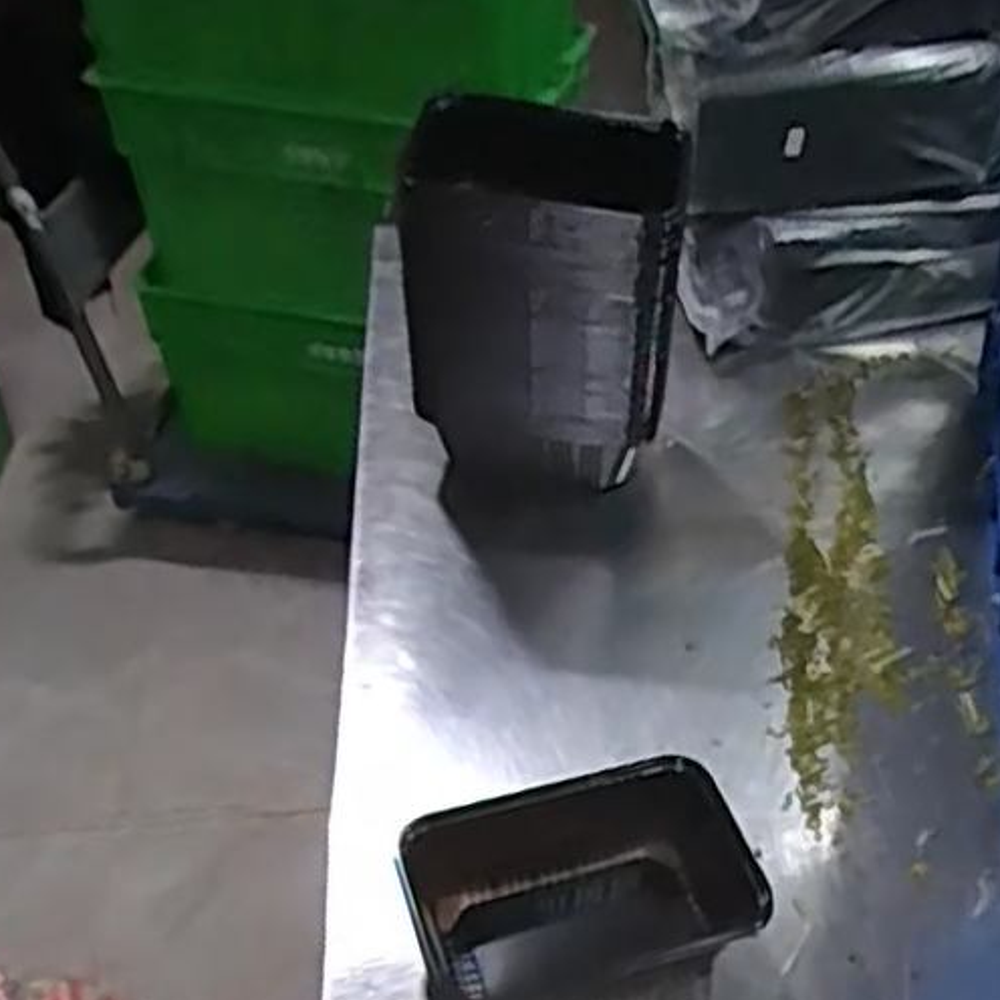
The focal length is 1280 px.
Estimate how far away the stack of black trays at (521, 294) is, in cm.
91.9
